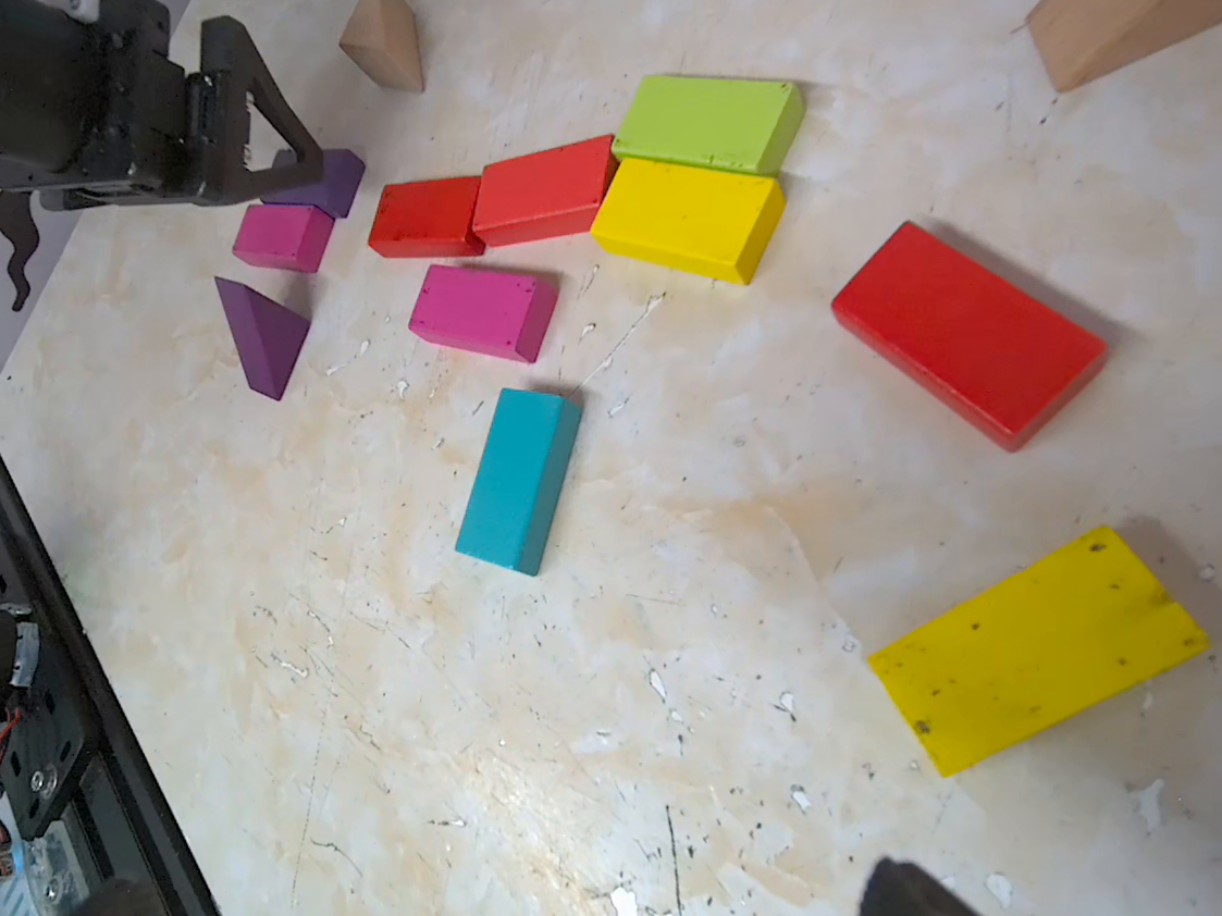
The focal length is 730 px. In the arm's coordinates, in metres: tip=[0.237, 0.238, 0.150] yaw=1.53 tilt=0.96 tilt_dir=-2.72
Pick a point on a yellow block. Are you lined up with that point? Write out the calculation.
Yellow block: pixel (1038, 646)
Going straight down, the gripper lands at: (777, 848)
Offset right in the image ≈ 0.069 m
Offset up in the image ≈ 0.044 m
Image right, in the arm's axes = (cos(yaw), sin(yaw)) = (cos(1.53), sin(1.53)) = (0.041, 0.999)
Image up, in the arm's axes = (-sin(yaw), cos(yaw)) = (-0.999, 0.041)
Move = offset right × image right + offset up × image up = 0.069 × (0.041, 0.999) + 0.044 × (-0.999, 0.041) = (-0.041, 0.071) m
New position = tip + move = (0.237, 0.238) + (-0.041, 0.071) = (0.196, 0.309) m
Length of the move = √((-0.041)² + 0.071²) = 0.082 m
Lined up (within 0.02 m)? 0.082 ≥ 0.02, so no
